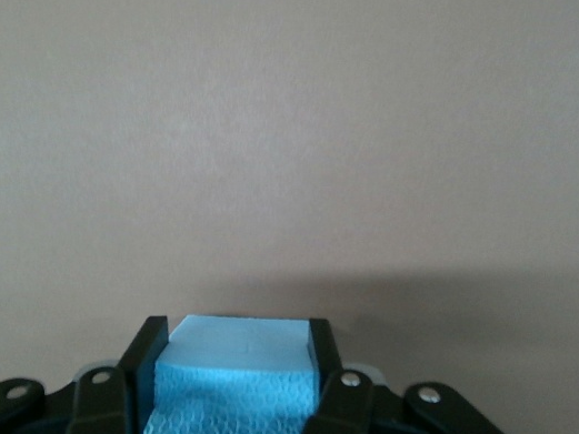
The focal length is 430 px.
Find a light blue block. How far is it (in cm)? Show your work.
Position in the image: (237, 379)
Opposite edges: (156, 381), (317, 381)
Size in pixels = 317 - 156 = 161 px
Real size: about 4.7 cm
Depth = focal length * real size / size in pixels = 430 * 4.7 / 161 = 12.6 cm
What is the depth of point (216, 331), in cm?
15.9
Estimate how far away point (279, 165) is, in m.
0.20
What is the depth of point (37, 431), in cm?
10.2
